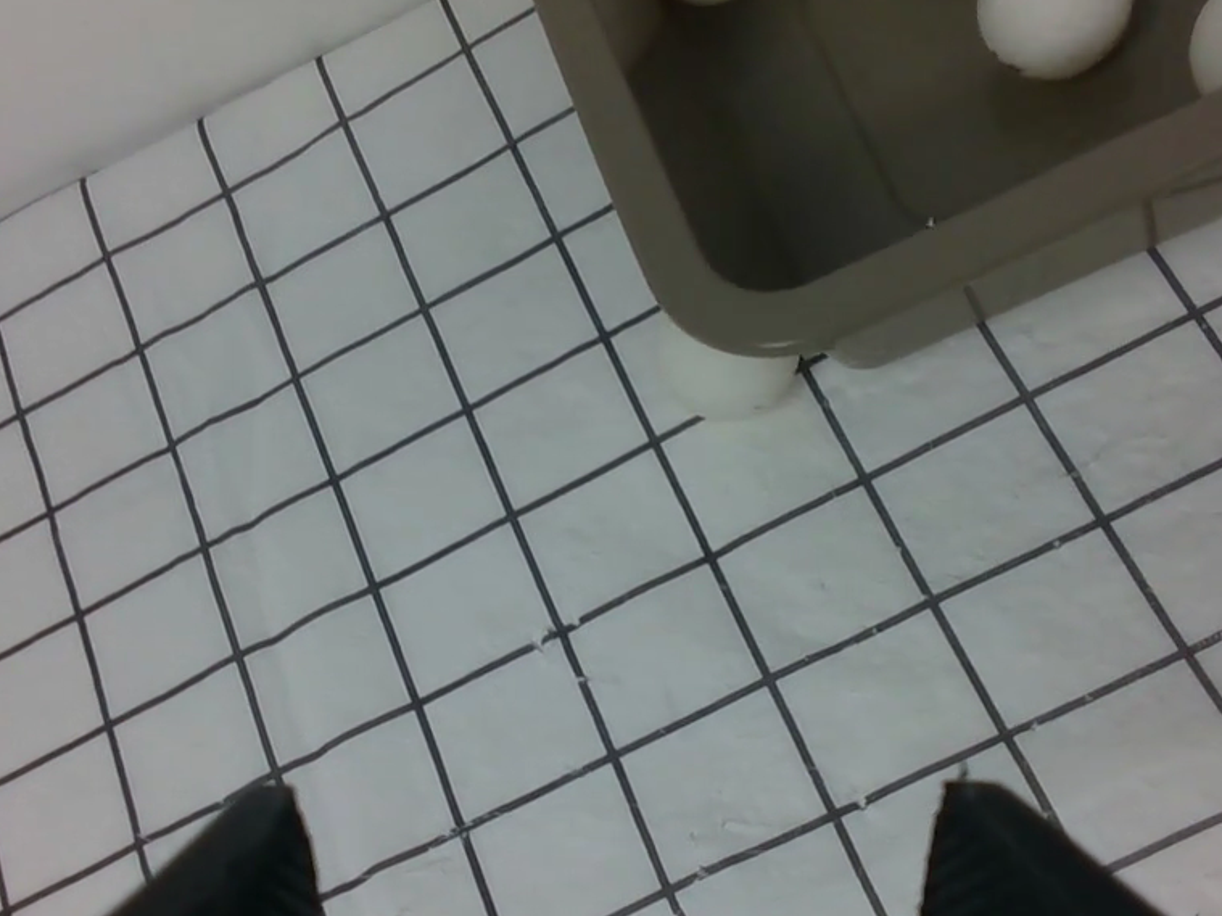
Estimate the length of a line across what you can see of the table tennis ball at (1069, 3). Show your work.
True span ~ 4.0 cm
Endpoints: (978, 3), (1131, 3)
Span in pixels = 1131 - 978 = 153 px
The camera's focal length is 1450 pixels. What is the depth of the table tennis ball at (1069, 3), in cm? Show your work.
Depth = focal length * true span / span in pixels = 1450 * 4.0 / 153 = 37.9 cm
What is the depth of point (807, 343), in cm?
31.7
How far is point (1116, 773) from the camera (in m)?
0.357
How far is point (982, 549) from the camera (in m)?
0.383
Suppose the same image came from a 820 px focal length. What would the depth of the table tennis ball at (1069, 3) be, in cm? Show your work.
Depth = focal length * true span / span in pixels = 820 * 4.0 / 153 = 21.4 cm
